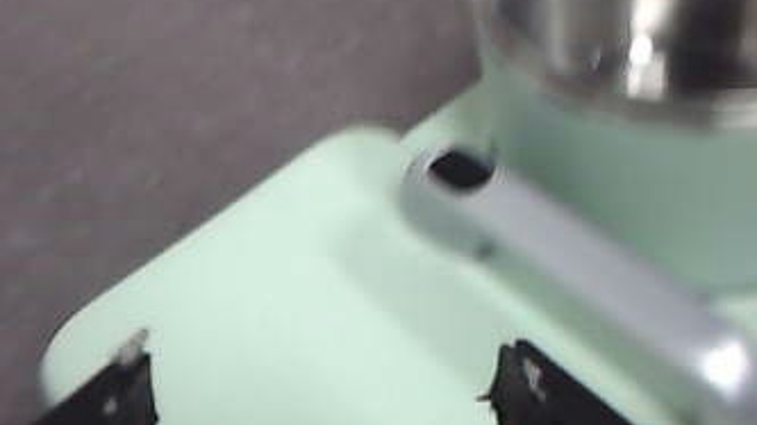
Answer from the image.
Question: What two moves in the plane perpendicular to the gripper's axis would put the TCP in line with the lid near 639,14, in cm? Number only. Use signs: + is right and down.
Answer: [+13.3, +3.6]

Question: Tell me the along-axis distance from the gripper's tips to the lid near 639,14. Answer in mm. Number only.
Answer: 313

